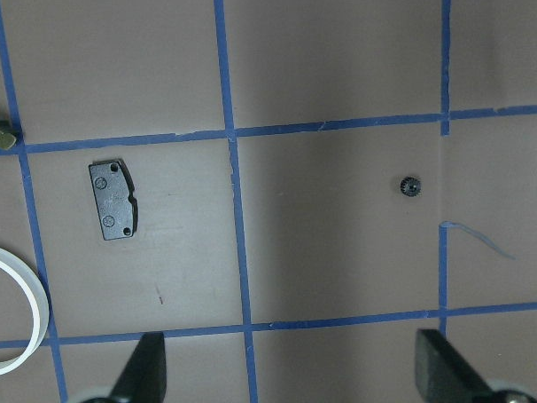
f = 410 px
The forward distance from the fingertips along the approach axis to the small black toothed bearing gear is 32 centimeters.
The left/right gap between the gripper fingers and the small black toothed bearing gear measures 16 centimeters right.
In the camera picture, the jaws need to travel toward the small black toothed bearing gear by going up.
